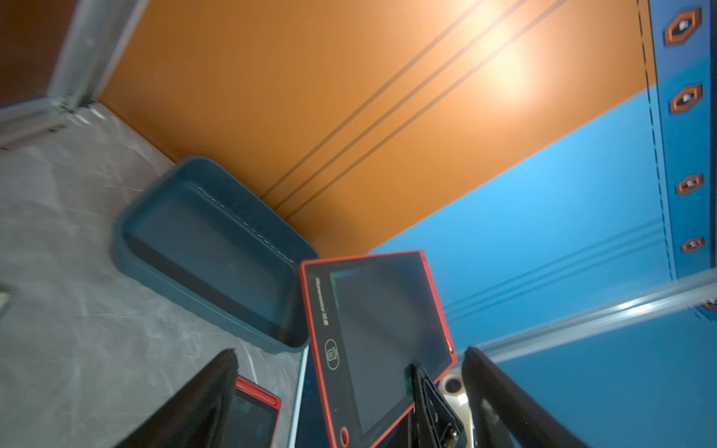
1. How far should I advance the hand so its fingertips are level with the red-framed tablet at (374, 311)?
The red-framed tablet at (374, 311): 13.1 centimetres.
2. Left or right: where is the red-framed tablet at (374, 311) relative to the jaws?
Right, as far as I can tell.
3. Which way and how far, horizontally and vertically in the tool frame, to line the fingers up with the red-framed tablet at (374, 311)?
It's 2.5 centimetres to the right and 11.0 centimetres down.
